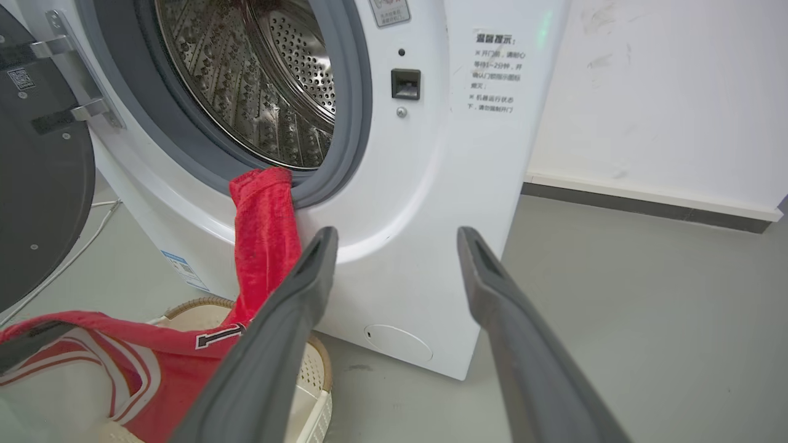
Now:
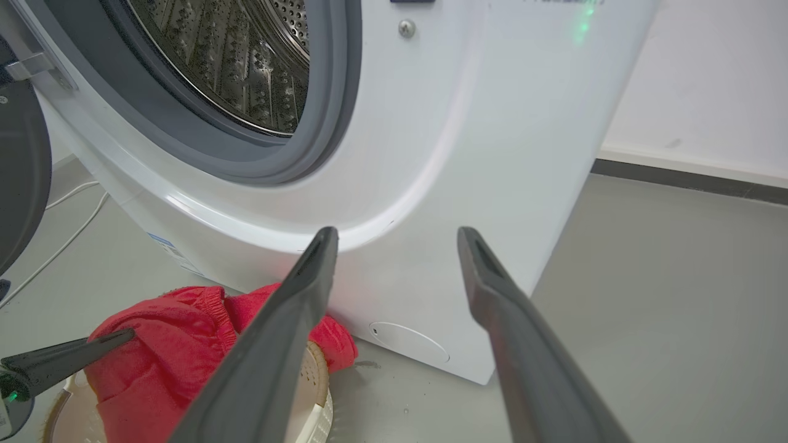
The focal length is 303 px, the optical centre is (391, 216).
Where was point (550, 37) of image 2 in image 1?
[486, 127]
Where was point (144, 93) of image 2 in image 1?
[183, 133]
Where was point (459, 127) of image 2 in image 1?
[436, 174]
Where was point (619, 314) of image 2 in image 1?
[576, 319]
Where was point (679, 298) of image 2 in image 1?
[626, 306]
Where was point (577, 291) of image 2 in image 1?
[541, 301]
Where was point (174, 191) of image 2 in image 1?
[198, 212]
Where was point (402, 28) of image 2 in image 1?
[399, 112]
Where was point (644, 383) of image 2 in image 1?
[596, 377]
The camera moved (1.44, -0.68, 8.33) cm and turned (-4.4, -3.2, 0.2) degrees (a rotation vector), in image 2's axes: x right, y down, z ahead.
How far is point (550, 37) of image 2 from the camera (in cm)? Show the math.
Same point in image 1: (486, 127)
Lens distortion: small
Corrected for the turn = (486, 127) rotated by (4.4, 3.2, -0.2) degrees = (507, 99)
Shift in y = 99 − 37 = 62 px
Pixels from centre = 99 − 216 = -117 px
Depth = (focal length × move down − pixels from centre × move ahead) ÷ shift = (303 × (-0.68) − (-117) × 8.33) ÷ 62 = (-206.04 − (-974.61)) ÷ 62 = 768.57 ÷ 62 = 12.4 cm
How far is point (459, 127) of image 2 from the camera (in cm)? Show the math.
Same point in image 1: (436, 174)
Lens distortion: small
Corrected for the turn = (436, 174) rotated by (4.4, 3.2, -0.2) degrees = (454, 149)
Shift in y = 149 − 127 = 22 px
Pixels from centre = 149 − 216 = -67 px
Depth = (focal length × move down − pixels from centre × move ahead) ÷ shift = (303 × (-0.68) − (-67) × 8.33) ÷ 22 = (-206.04 − (-558.11)) ÷ 22 = 352.07 ÷ 22 = 16.0 cm
